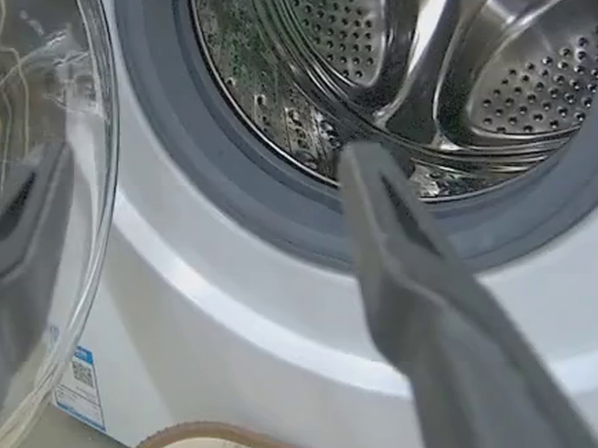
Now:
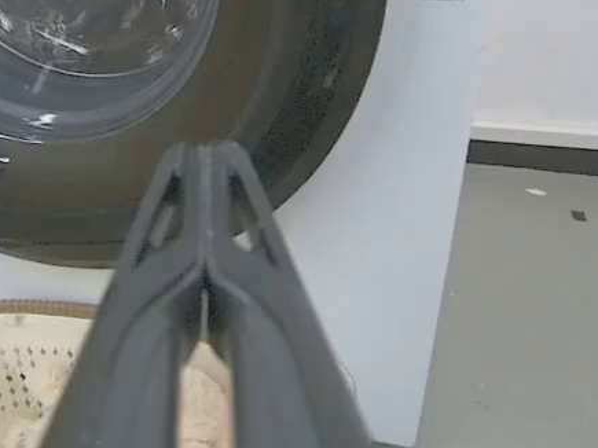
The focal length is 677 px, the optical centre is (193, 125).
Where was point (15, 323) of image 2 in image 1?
out of view
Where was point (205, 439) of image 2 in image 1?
out of view
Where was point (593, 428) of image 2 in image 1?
out of view
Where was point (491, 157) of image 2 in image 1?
out of view
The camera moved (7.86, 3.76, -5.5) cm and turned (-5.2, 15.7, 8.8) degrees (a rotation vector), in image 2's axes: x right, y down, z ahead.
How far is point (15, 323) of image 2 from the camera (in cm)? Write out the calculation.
In image 1: out of view, so can't triangulate
Depth by eye ≈ 61.8 cm
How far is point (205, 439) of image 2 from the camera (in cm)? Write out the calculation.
In image 1: out of view, so can't triangulate
Depth by eye ≈ 50.1 cm
